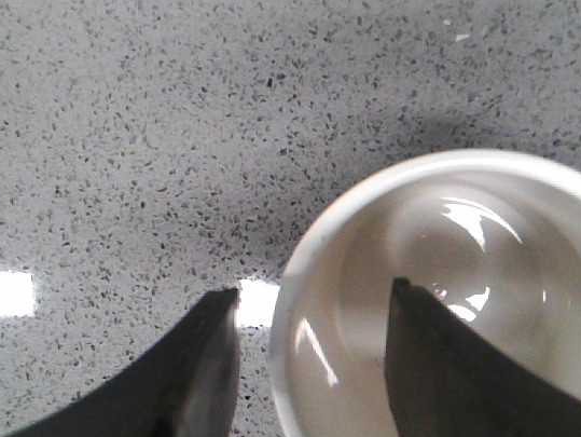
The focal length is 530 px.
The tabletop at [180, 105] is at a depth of 21.9 cm.
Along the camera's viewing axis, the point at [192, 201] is 22.0 cm out.
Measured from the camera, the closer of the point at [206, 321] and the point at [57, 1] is the point at [206, 321].
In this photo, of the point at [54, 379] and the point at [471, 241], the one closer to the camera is the point at [471, 241].
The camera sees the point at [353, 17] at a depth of 20.6 cm.
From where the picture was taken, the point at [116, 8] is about 22.2 cm away.
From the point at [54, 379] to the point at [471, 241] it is 18.2 cm.
